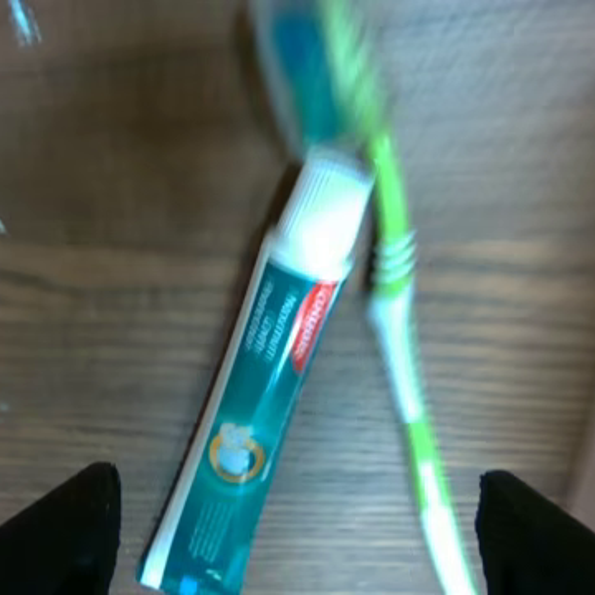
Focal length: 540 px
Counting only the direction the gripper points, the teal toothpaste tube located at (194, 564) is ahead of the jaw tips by 0.041 m.
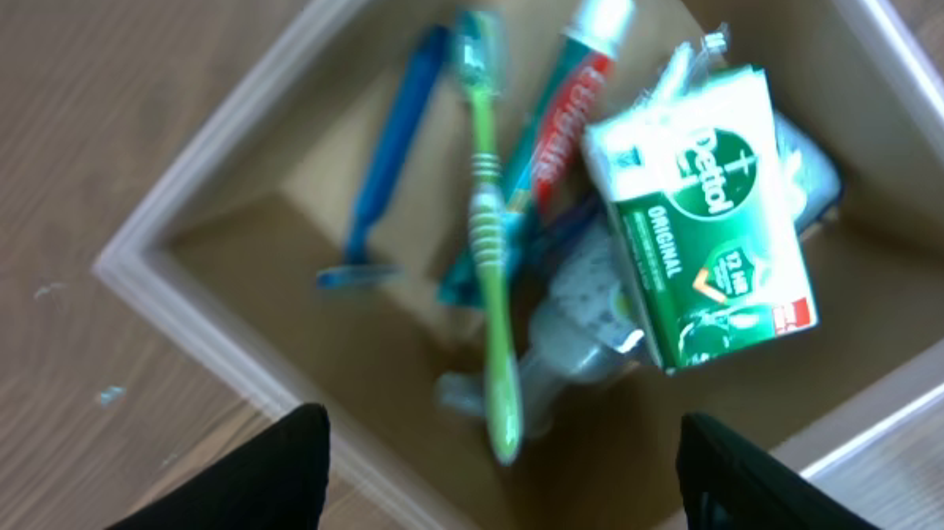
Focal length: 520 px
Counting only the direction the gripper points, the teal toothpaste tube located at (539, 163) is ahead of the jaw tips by 0.128 m.
